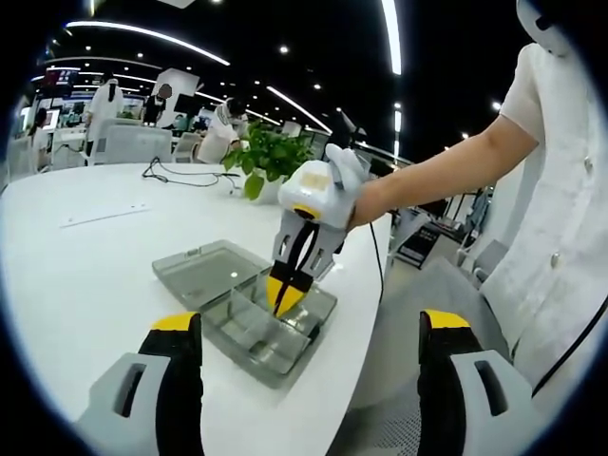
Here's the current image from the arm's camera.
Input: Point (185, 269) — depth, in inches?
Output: Somewhere near 9.8in.
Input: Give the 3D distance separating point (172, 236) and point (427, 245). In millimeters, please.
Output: About 3227mm apart.
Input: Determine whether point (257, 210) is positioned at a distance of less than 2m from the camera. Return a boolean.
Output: true
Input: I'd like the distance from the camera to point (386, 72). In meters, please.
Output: It's about 2.533m away.
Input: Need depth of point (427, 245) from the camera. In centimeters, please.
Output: Somewhere near 274.5cm.
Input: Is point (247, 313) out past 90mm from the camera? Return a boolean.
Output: true
